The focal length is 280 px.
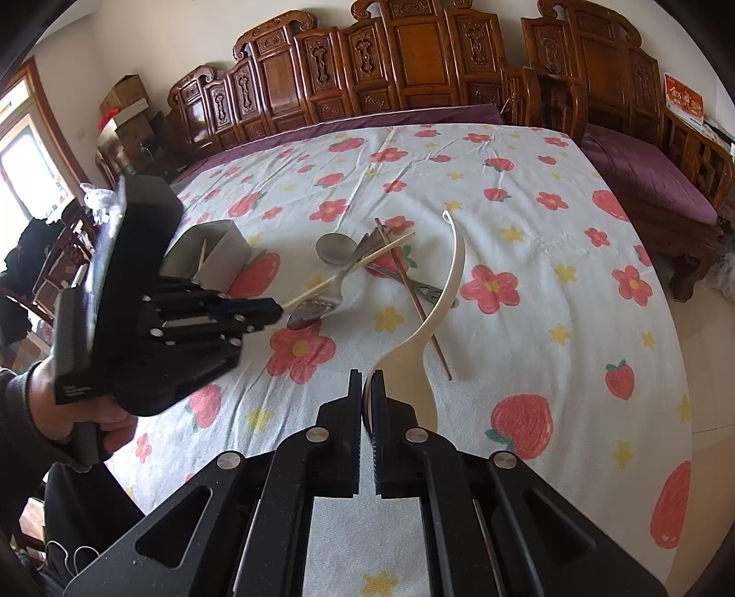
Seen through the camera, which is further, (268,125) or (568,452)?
(268,125)

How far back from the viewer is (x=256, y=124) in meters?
1.232

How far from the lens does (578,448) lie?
140 mm

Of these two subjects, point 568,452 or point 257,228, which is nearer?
point 568,452

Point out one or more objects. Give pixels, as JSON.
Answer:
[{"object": "white plastic ladle spoon", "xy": [448, 294]}]

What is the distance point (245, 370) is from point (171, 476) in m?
0.142

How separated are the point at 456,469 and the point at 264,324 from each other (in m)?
0.181

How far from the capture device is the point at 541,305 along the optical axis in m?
0.215

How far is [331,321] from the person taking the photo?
0.259m

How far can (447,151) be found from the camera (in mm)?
421

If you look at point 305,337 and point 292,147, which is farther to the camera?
point 292,147

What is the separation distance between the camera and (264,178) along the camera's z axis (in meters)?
0.530

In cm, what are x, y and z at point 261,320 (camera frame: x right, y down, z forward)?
(-8.0, 0.8, 20.6)

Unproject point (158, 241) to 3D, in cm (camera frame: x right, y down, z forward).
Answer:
(-8.3, -2.8, 8.9)

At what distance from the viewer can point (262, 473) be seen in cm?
6.9

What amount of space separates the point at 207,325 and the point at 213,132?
71.79 inches

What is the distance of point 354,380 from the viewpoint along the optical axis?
0.115 m

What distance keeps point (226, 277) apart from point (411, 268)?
223mm
